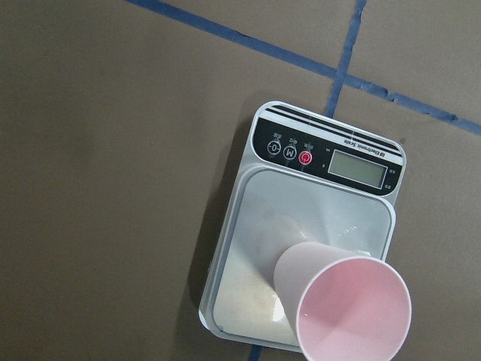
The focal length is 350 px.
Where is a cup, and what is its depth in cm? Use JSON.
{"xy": [346, 301], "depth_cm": 27.1}
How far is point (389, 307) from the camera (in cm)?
24.3
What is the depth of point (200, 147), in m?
0.309
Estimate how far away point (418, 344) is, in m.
0.367
